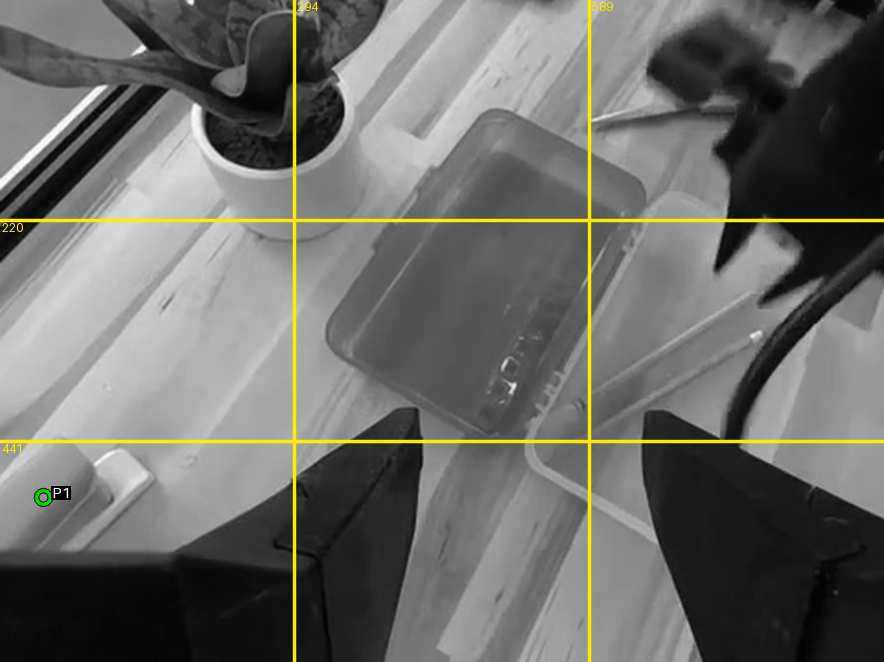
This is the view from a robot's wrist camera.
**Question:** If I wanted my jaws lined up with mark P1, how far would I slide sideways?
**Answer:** 21.4 cm to the left, approximately.

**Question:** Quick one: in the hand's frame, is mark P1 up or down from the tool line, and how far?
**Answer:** Looks like 10.5 cm down.

